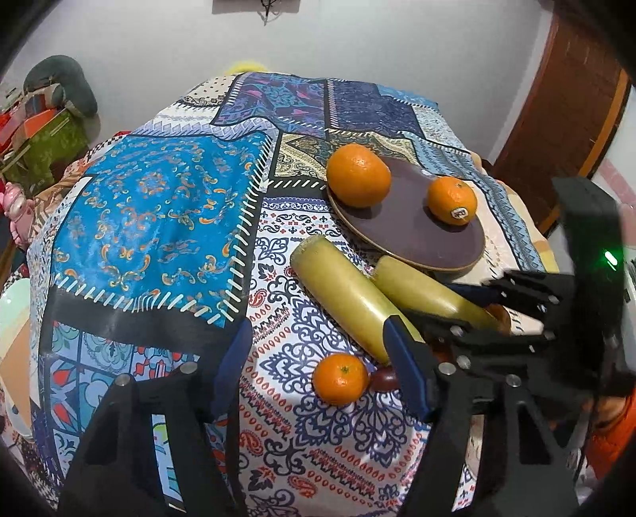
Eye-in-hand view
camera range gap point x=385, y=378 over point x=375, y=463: 4 cm
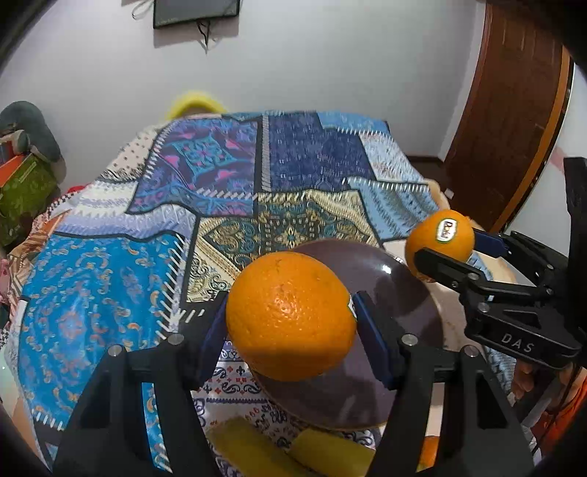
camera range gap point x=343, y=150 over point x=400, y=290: 19 cm
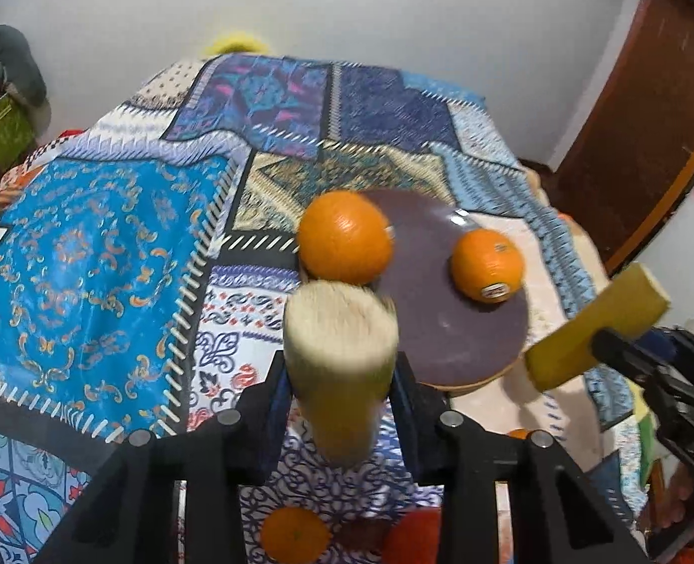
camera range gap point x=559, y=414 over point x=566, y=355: 5 cm
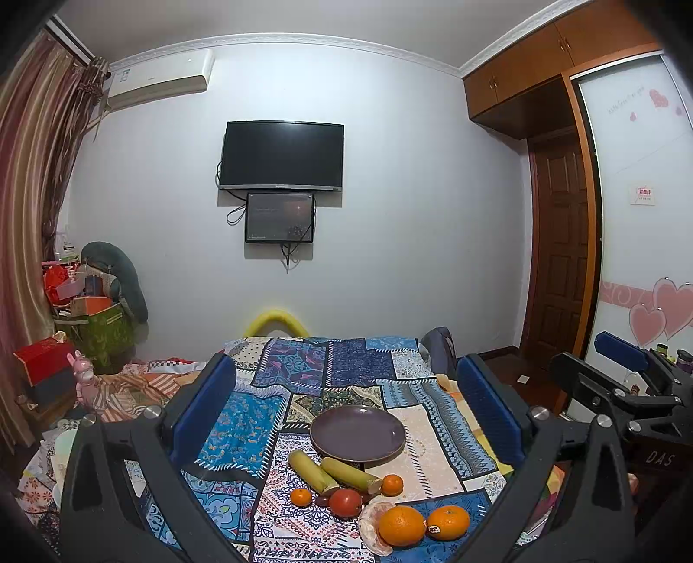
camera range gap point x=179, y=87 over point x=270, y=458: 77 cm
